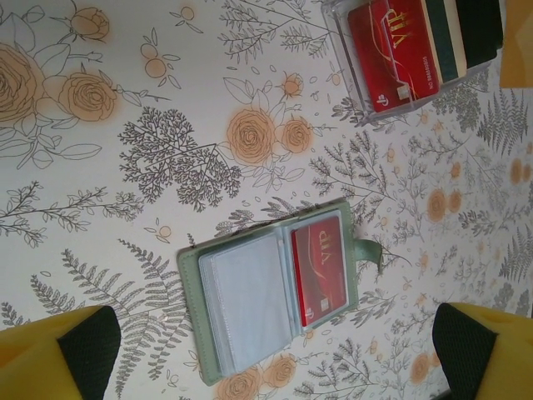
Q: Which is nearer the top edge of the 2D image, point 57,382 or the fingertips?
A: The fingertips are closer to the top edge than point 57,382.
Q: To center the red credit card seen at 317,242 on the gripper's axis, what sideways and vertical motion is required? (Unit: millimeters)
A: To center the red credit card seen at 317,242 on the tool axis, the gripper moves 38 mm to the right and 79 mm down.
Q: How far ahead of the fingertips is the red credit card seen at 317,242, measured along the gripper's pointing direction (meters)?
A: 0.161 m.
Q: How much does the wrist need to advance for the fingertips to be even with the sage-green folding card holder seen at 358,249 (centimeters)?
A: 18.8 cm along the approach axis.
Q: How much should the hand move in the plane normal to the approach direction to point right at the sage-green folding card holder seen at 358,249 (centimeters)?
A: It's 8.2 cm to the right and 10.5 cm down.
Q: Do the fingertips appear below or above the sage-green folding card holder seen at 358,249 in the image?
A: In the image, the fingertips are below the sage-green folding card holder seen at 358,249.
